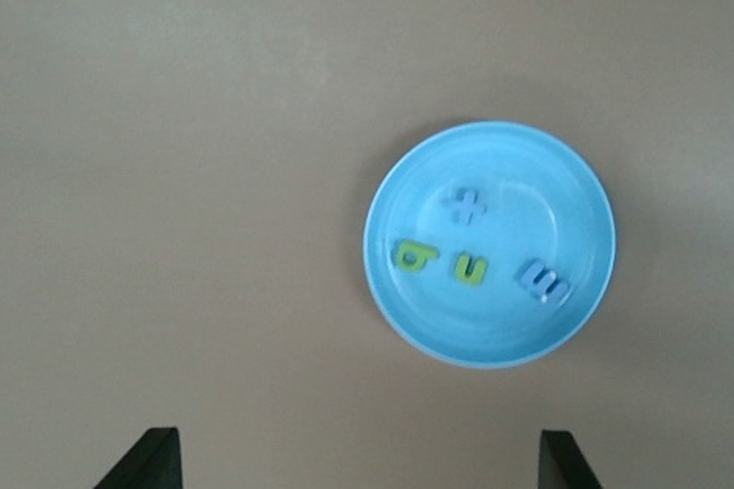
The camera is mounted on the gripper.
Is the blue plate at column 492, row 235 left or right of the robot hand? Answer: right
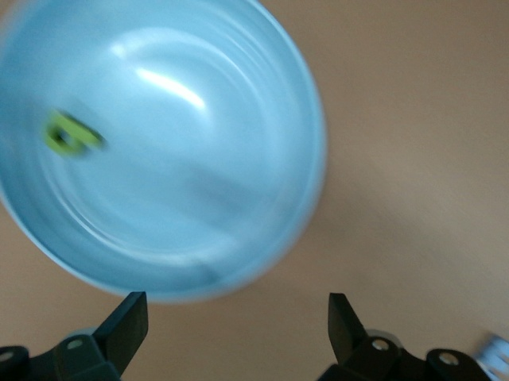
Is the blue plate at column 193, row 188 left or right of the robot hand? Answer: left
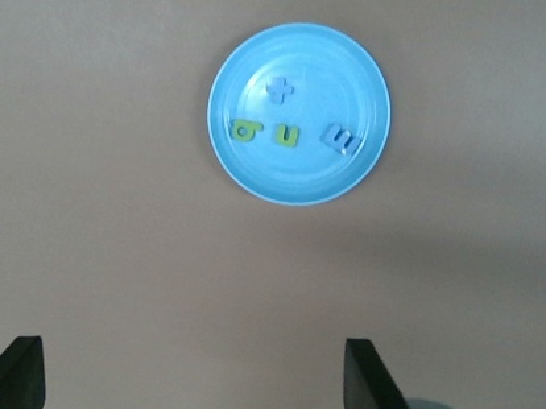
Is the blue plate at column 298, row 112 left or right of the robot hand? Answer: right
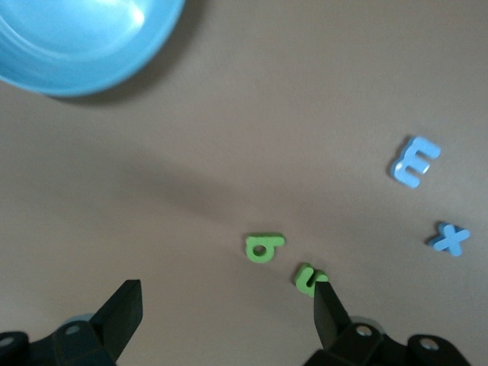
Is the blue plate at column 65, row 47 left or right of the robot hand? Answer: left
